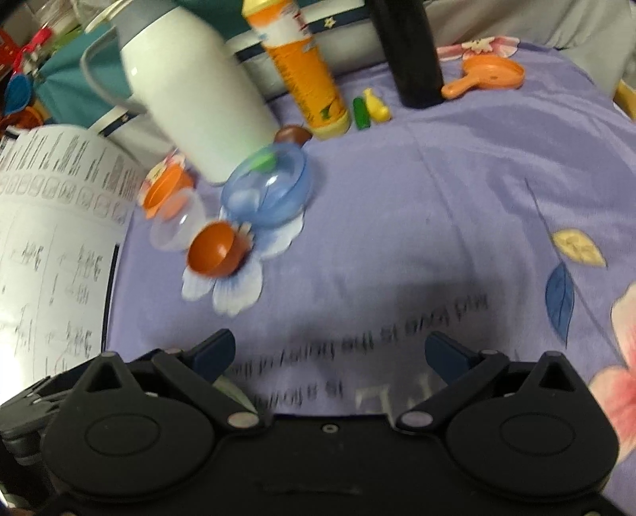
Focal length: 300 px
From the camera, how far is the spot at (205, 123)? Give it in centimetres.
Maybe 32.2 centimeters.
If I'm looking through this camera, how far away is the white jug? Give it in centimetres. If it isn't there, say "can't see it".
About 30.2 centimeters from the camera.
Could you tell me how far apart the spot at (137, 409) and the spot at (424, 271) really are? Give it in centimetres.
Straight line: 21.5 centimeters.
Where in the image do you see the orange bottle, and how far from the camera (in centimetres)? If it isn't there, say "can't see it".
(306, 68), 27.2 centimeters
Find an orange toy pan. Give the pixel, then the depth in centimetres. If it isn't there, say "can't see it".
(485, 79), 28.9 centimeters
